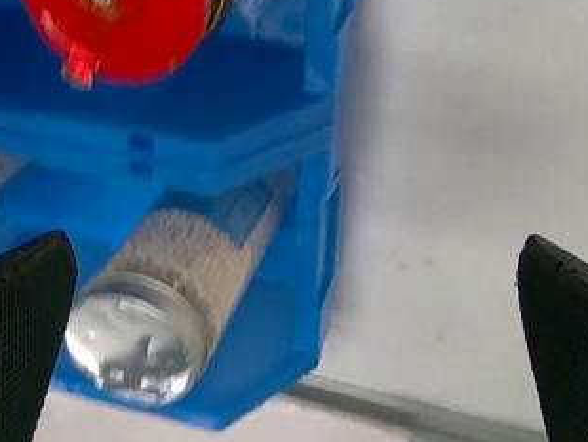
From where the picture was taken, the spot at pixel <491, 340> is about 446 millimetres away.
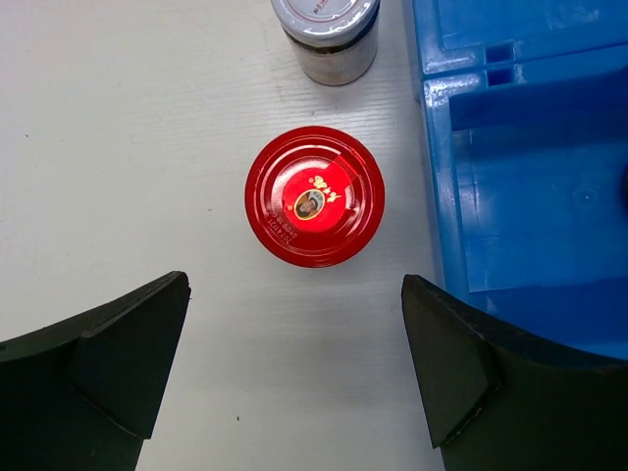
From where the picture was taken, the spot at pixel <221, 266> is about 332 millimetres away.
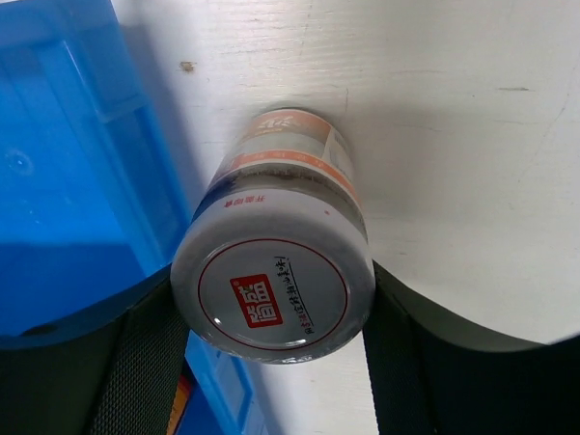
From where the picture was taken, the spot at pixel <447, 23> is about 145 millimetres away.
